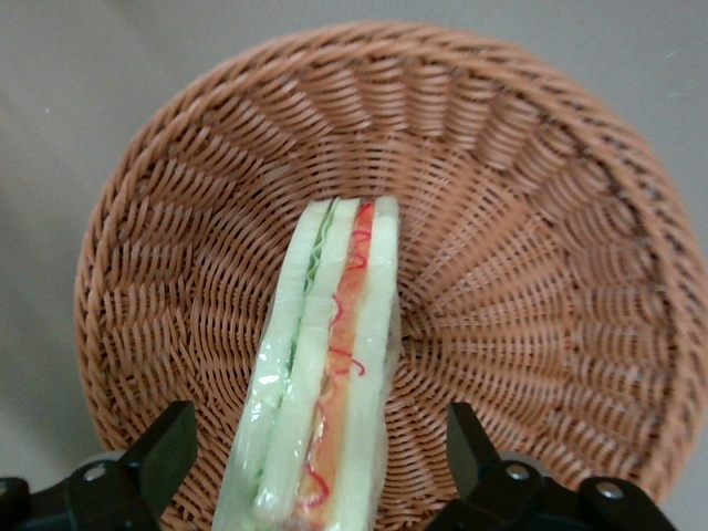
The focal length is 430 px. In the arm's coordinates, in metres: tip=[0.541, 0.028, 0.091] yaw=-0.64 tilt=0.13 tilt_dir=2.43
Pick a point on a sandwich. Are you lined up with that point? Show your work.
Sandwich: pixel (333, 365)
Spot straight below the gripper: (325, 408)
Gap right in the image ~ 0.003 m
Gap up in the image ~ 0.017 m
Image right, in the arm's axes = (cos(yaw), sin(yaw)) = (cos(-0.64), sin(-0.64)) = (0.802, -0.597)
Image up, in the arm's axes = (-sin(yaw), cos(yaw)) = (0.597, 0.802)
Move = gap right * image right + gap up * image up = 0.003 * (0.802, -0.597) + 0.017 * (0.597, 0.802) = (0.013, 0.012) m
Target = tip + move = (0.541, 0.028) + (0.013, 0.012) = (0.554, 0.040) m
Length of the move = sqrt(0.013**2 + 0.012**2) = 0.018 m
Lined up (within 0.02 m)? 0.018 < 0.02, so yes
